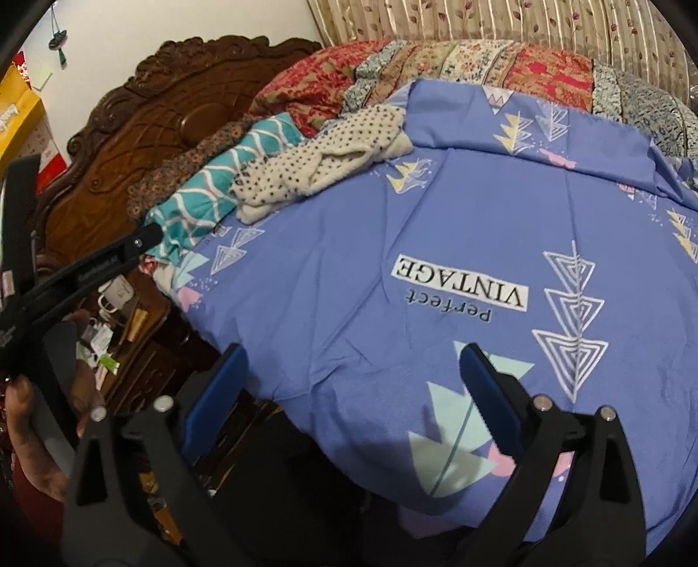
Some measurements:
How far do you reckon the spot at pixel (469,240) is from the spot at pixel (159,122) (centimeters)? about 106.3 cm
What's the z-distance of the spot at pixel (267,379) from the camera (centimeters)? about 27.2 cm
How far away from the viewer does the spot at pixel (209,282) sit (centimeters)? about 44.2 cm
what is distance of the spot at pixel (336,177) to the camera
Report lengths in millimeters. about 511 mm
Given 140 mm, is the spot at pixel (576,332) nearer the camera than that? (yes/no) no
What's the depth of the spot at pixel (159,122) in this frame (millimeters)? about 673 mm
